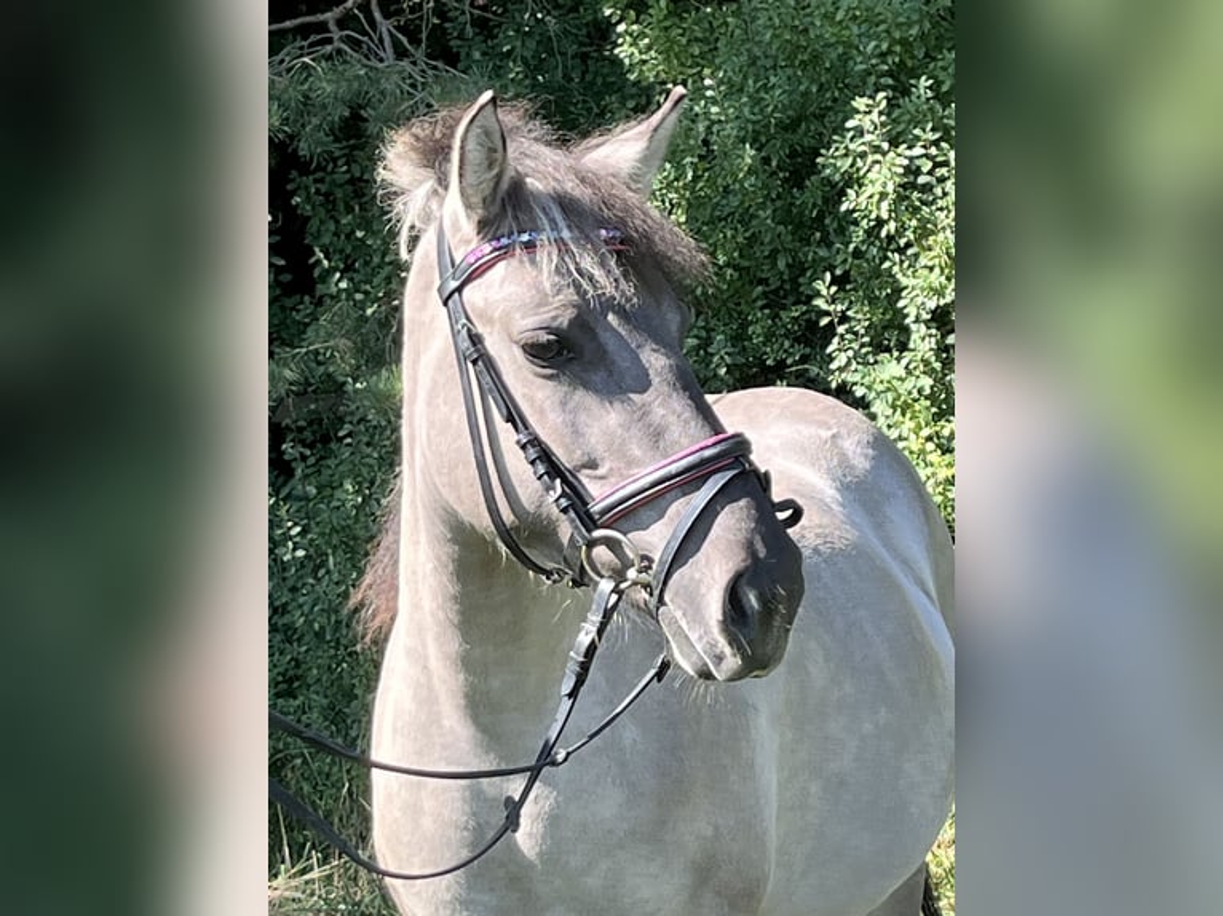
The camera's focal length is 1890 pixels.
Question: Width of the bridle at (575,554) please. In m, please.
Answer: approximately 0.25 metres

